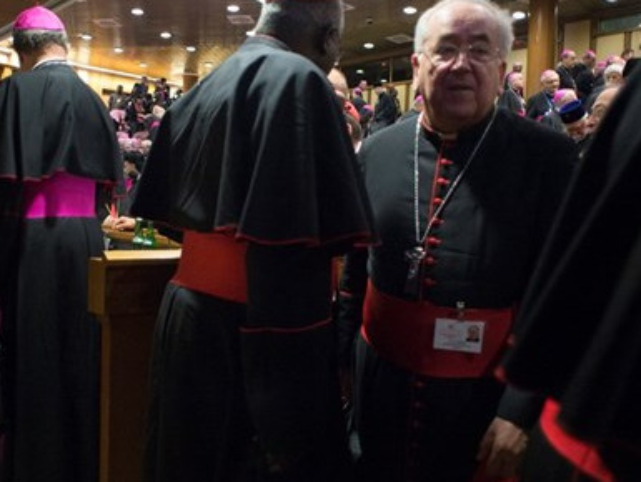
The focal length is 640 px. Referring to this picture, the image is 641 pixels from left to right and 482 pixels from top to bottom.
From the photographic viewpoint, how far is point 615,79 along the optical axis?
5.93 metres

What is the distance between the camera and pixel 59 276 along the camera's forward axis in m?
2.41

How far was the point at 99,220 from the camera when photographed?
2.63m

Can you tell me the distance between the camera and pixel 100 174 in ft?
8.23

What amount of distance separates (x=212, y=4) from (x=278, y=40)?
1139cm

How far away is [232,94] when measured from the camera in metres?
1.47

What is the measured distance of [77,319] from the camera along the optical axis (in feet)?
8.05

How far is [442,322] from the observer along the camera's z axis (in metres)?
1.63

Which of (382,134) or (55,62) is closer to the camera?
(382,134)

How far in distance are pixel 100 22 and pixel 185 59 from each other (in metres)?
4.01

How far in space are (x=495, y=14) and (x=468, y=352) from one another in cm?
89

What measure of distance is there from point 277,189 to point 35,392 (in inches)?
60.4

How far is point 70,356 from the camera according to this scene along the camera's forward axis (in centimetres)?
244

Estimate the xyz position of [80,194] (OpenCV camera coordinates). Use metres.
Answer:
(-0.97, -0.19, 2.51)

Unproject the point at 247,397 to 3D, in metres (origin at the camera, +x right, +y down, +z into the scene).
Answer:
(-0.16, 0.35, 1.43)

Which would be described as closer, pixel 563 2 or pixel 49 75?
pixel 49 75

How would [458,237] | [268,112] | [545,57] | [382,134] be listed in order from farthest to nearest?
[545,57]
[382,134]
[458,237]
[268,112]

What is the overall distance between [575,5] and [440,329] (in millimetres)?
13445

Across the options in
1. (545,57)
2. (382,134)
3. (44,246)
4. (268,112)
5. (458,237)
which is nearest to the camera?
(268,112)

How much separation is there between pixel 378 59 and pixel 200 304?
55.2 feet

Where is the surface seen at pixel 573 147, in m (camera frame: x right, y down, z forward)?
(0.66, -0.25, 1.78)

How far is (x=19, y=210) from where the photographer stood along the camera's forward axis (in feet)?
7.76

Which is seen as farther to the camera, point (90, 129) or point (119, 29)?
point (119, 29)
